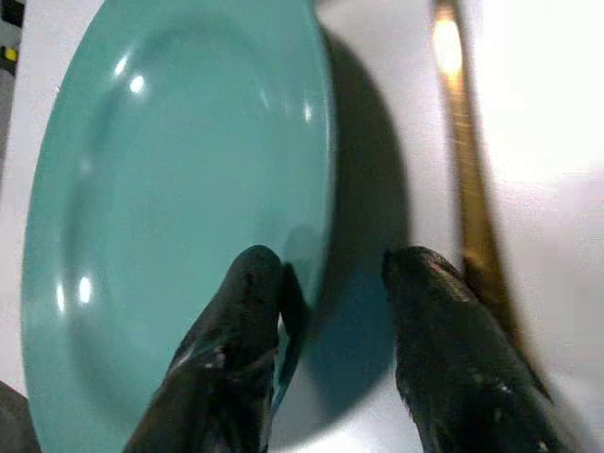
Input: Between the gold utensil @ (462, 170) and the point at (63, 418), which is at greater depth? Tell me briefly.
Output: The point at (63, 418) is farther.
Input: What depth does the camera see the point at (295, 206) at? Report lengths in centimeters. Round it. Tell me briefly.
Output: Approximately 10 cm.
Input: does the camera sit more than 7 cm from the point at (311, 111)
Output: Yes.
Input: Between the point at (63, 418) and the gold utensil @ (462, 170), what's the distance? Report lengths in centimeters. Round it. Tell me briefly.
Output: Approximately 20 cm.
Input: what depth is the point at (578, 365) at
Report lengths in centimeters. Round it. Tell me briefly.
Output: The depth is 8 cm.
